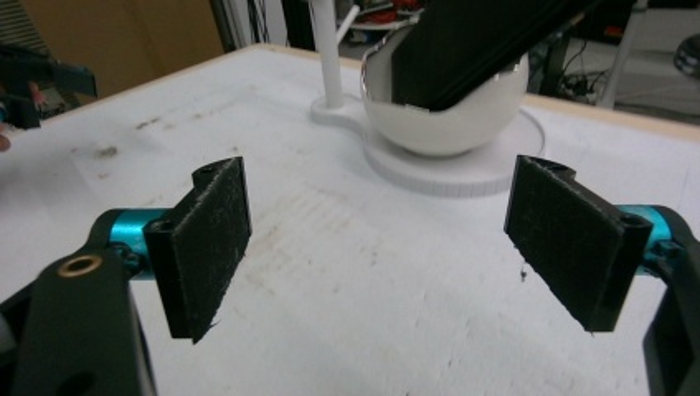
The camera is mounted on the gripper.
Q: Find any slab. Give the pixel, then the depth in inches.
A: (x=461, y=50), 8.9 inches
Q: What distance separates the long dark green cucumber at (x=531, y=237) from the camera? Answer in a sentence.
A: I don't see the long dark green cucumber anywhere in the frame.
